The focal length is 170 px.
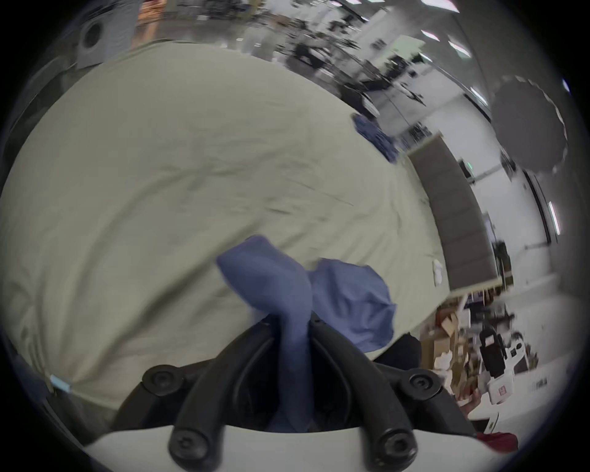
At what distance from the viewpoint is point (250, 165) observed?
30.3 cm

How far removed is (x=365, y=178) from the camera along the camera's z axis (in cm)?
57.2

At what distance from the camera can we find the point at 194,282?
189 mm

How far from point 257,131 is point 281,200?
18.8 cm

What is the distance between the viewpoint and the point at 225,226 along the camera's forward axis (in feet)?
0.782

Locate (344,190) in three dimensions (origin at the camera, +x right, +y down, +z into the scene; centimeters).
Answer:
(13.4, -12.7, 45.4)

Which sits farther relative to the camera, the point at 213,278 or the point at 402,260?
the point at 402,260

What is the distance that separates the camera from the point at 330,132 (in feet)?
1.857

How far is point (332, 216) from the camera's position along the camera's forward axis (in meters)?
0.383

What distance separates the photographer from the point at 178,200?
0.209m

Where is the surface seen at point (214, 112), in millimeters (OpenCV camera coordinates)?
(-181, -279, 301)

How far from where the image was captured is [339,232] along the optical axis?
14.85 inches

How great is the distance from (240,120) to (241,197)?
0.722 ft

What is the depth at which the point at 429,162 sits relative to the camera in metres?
0.957

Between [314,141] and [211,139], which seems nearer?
[211,139]

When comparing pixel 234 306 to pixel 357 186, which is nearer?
pixel 234 306

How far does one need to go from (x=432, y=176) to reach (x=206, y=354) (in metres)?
1.452

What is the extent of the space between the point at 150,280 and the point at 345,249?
354 mm

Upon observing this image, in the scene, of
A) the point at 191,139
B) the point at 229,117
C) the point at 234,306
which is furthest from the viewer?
the point at 229,117

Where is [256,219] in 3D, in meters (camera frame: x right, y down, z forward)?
(-0.061, -0.027, 0.271)

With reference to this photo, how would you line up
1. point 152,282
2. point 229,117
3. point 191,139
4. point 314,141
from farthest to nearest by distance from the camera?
1. point 314,141
2. point 229,117
3. point 191,139
4. point 152,282

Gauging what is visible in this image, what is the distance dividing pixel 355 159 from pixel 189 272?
0.630 metres

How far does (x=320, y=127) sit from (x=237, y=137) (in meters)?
0.353
